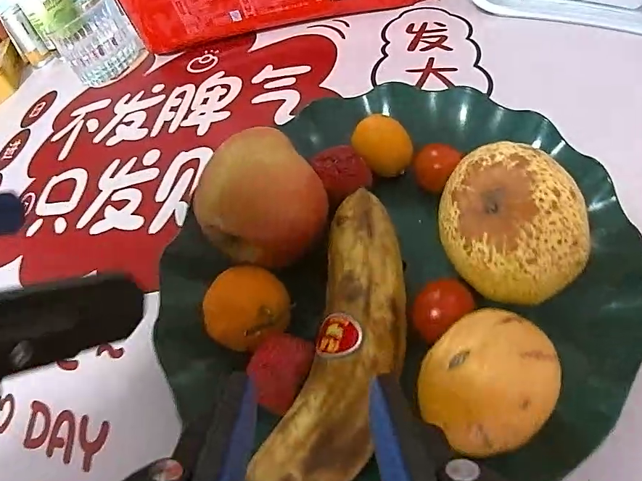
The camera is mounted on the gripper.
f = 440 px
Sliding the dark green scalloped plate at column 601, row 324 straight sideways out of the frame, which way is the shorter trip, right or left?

right

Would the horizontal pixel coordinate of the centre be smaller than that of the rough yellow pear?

yes

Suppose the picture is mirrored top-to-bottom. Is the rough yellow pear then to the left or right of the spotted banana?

right

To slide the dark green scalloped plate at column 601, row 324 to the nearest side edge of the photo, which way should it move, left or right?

right

